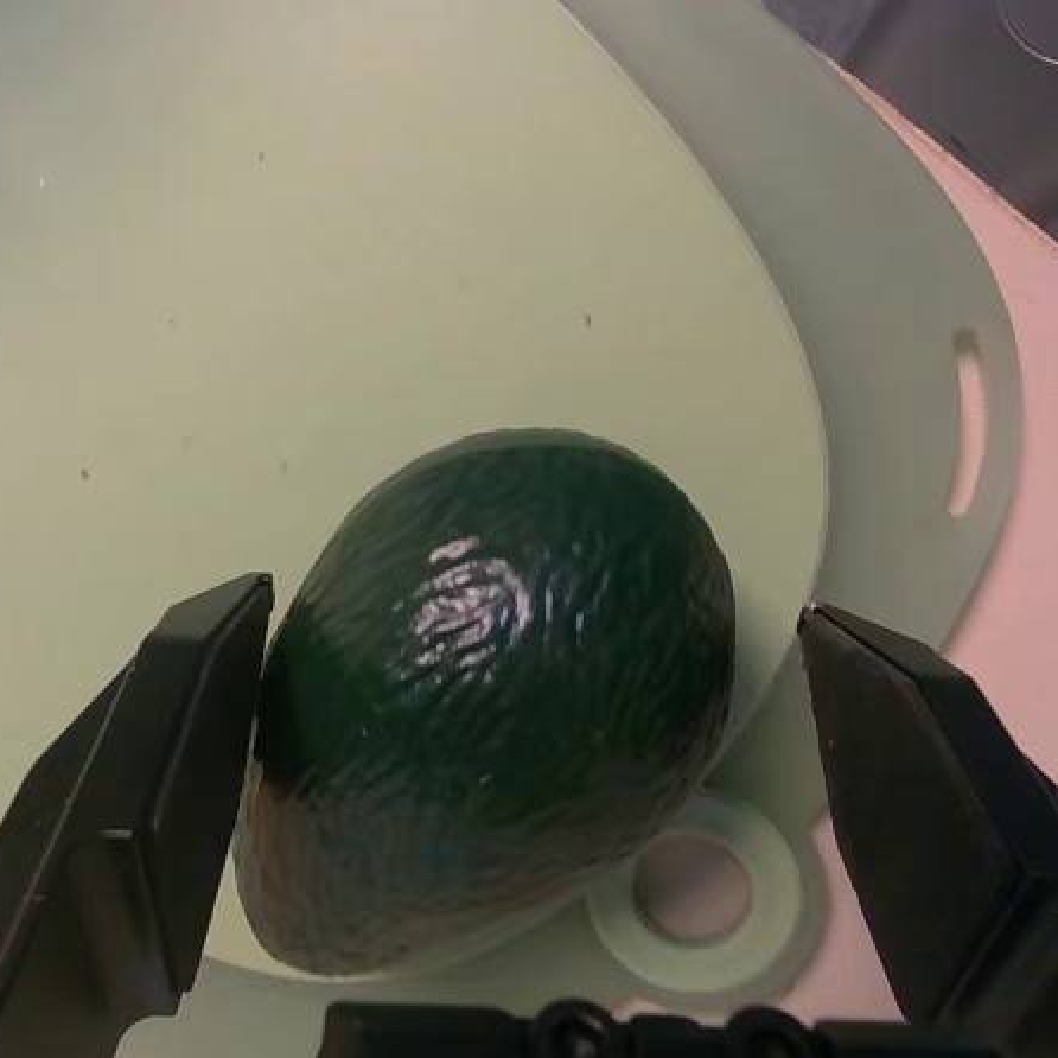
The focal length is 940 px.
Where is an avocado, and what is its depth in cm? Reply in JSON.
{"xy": [482, 738], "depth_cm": 9.4}
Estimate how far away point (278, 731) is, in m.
0.108
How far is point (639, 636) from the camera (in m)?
0.093
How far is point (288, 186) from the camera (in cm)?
16.4
